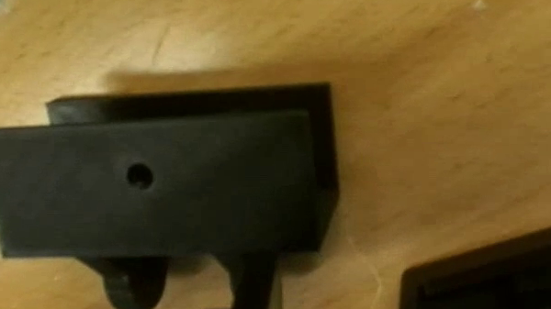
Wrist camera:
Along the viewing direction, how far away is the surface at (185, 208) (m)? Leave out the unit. 0.151
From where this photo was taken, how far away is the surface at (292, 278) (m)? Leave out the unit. 0.188
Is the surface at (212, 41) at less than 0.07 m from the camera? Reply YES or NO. NO.
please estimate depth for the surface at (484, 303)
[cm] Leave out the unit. 14.7
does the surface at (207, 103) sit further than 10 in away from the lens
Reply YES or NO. NO.
